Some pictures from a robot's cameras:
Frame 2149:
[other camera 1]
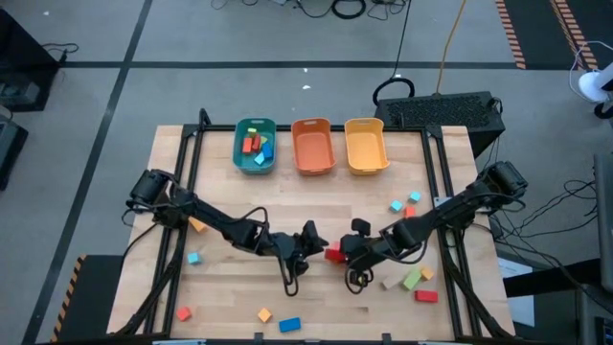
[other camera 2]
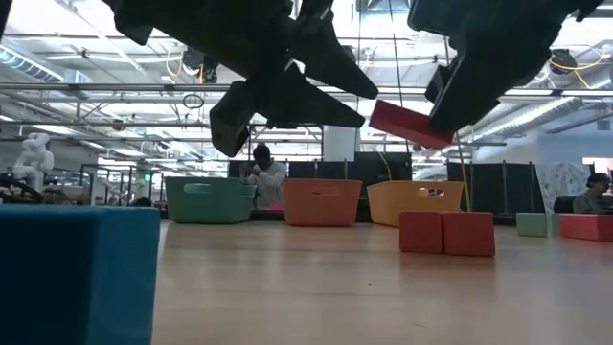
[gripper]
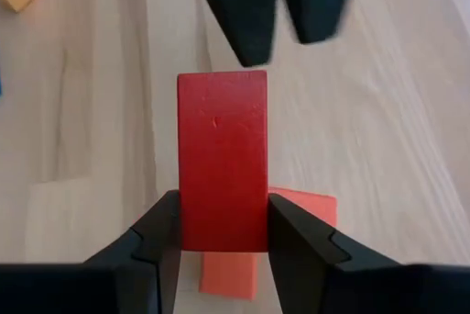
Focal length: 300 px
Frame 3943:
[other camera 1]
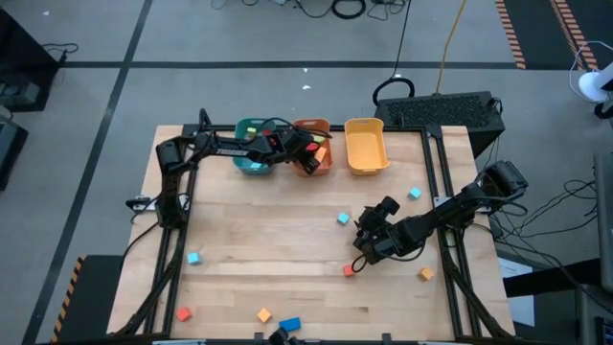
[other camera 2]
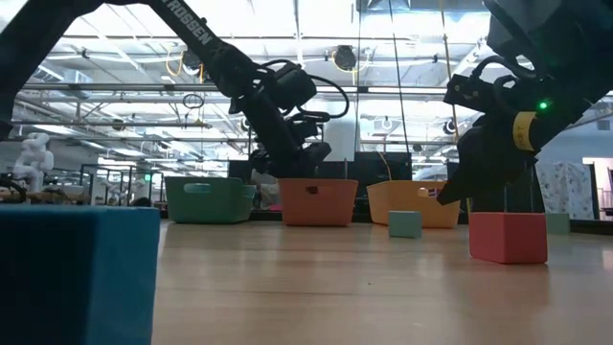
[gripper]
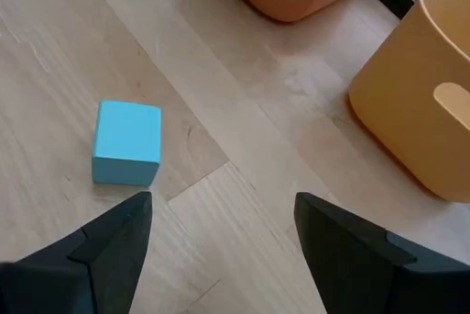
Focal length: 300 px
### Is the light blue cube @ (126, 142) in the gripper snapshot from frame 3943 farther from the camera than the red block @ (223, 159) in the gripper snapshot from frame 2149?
Yes

